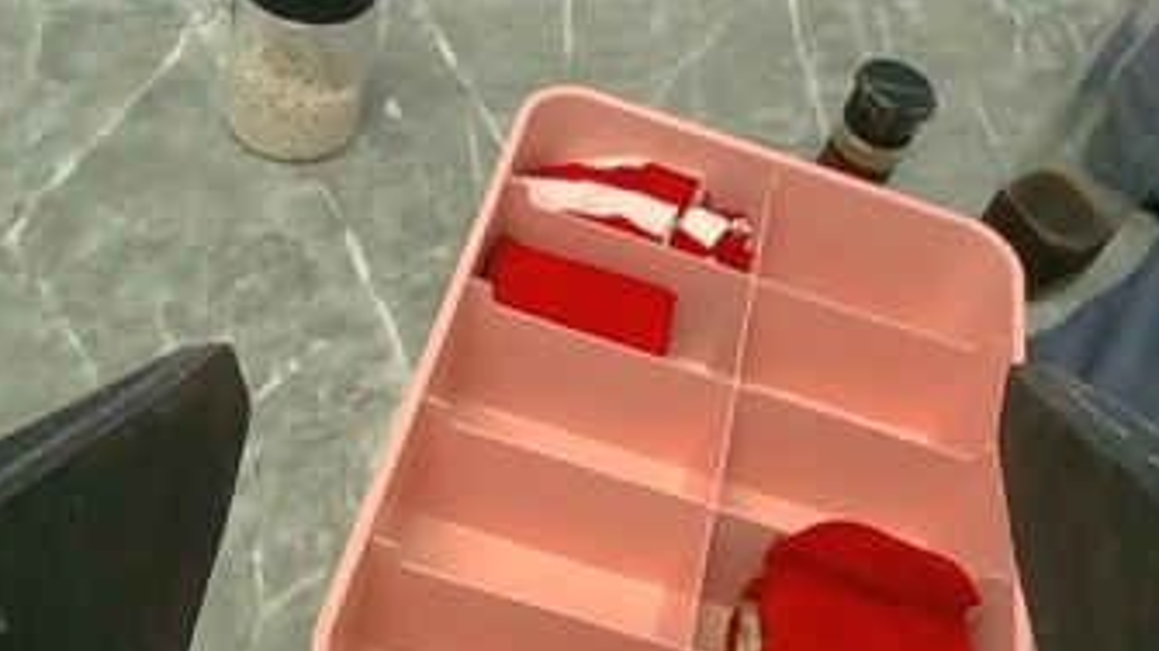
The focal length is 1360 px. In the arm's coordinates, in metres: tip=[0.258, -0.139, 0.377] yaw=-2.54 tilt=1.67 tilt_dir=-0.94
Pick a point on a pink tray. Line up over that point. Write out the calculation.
Pink tray: pixel (576, 510)
Where the gripper would land: below the picture
Offset right in the picture ≈ 0.062 m
Offset up in the picture ≈ 0.198 m
Picture right, in the arm's axes = (cos(yaw), sin(yaw)) = (cos(-2.54), sin(-2.54)) = (-0.824, -0.566)
Picture up, in the arm's axes = (-sin(yaw), cos(yaw)) = (0.566, -0.824)
Move = offset right × picture right + offset up × picture up = 0.062 × (-0.824, -0.566) + 0.198 × (0.566, -0.824) = (0.061, -0.198) m
Goal = tip + move = (0.258, -0.139) + (0.061, -0.198) = (0.319, -0.337) m
Distance to move = √(0.061² + (-0.198)²) = 0.207 m
Lined up before moving (within 0.02 m)? 0.207 ≥ 0.02, so no
